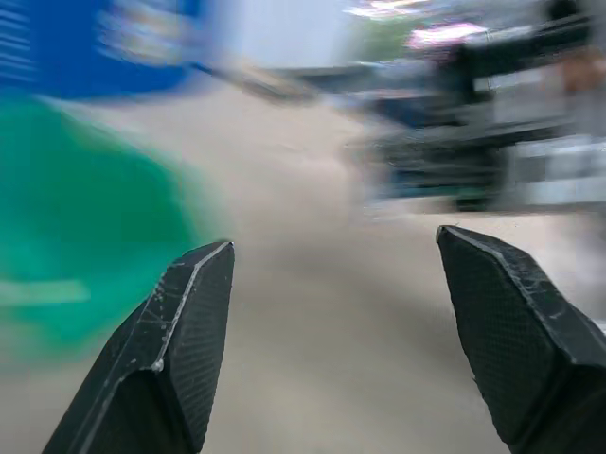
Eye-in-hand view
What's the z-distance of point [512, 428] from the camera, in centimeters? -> 6.7
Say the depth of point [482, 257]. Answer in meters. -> 0.077
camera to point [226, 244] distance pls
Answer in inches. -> 3.7
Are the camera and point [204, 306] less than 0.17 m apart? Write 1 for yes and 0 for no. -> 1
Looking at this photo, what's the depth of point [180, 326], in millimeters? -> 62
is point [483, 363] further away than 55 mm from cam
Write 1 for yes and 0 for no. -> 1
